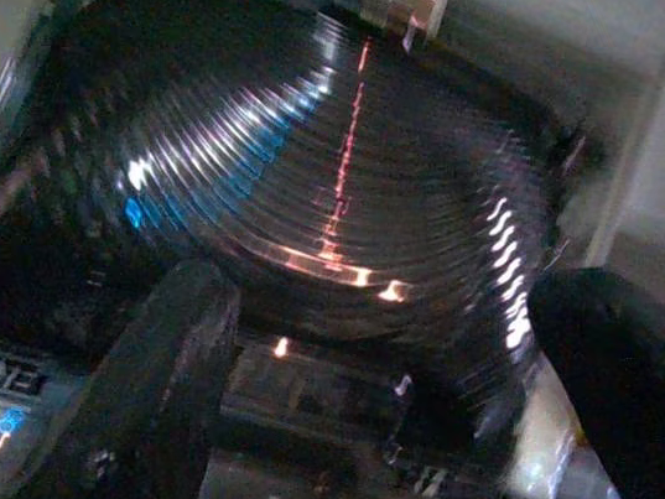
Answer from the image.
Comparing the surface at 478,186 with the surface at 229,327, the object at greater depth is the surface at 478,186.
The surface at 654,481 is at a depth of 6.7 centimeters.
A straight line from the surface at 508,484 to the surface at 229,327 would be 41.5 centimeters long.
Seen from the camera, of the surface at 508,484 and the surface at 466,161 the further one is the surface at 466,161.
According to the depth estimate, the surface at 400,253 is 47.7 centimeters from the camera.
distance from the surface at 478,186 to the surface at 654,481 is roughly 45.0 centimeters
